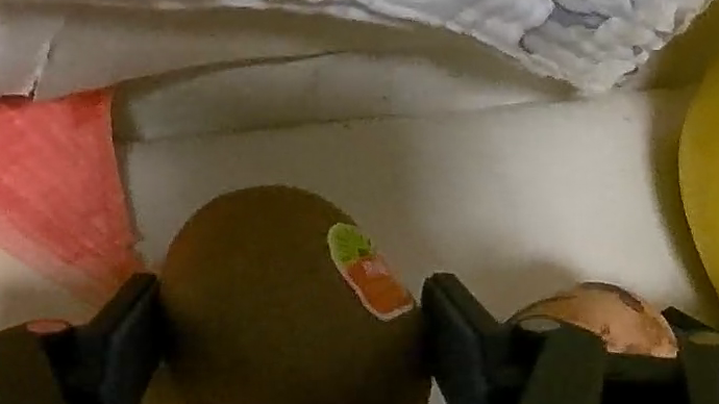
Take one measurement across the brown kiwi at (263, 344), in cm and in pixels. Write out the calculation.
Real size ≈ 4.6 cm
Opposite edges: (168, 357), (421, 323)
Size in pixels = √((421 - 168)² + (357 - 323)²) = 255 px
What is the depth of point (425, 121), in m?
0.25
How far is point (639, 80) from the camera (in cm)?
30.8
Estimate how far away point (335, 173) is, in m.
0.22
